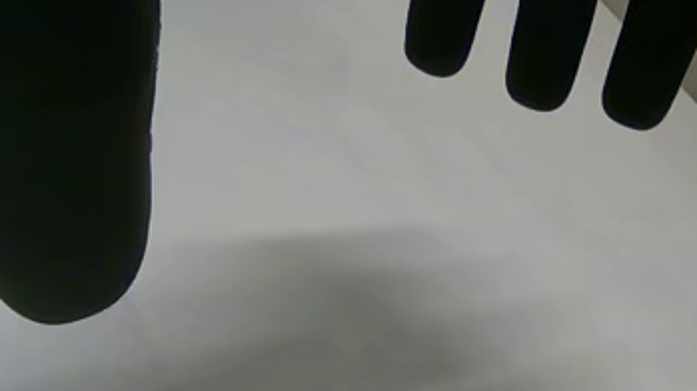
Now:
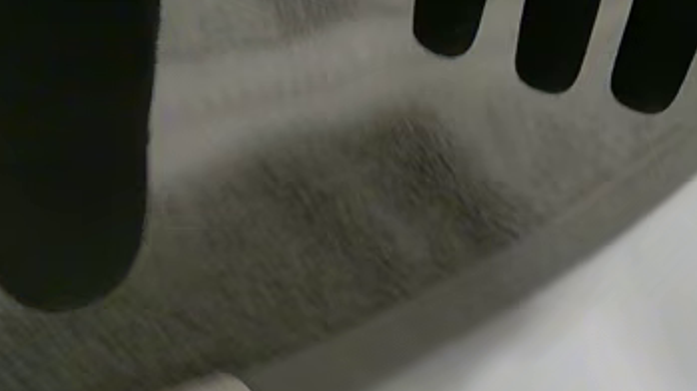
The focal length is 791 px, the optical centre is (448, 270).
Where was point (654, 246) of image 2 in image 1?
out of view
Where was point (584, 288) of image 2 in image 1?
out of view
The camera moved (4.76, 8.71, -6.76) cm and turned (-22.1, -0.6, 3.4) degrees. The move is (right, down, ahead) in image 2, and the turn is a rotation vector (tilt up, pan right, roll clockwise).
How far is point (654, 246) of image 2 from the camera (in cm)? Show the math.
Match in image 1: out of view, so can't triangulate
Depth ≈ 30.2 cm
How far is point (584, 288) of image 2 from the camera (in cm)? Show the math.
Match in image 1: out of view, so can't triangulate
Depth ≈ 27.2 cm
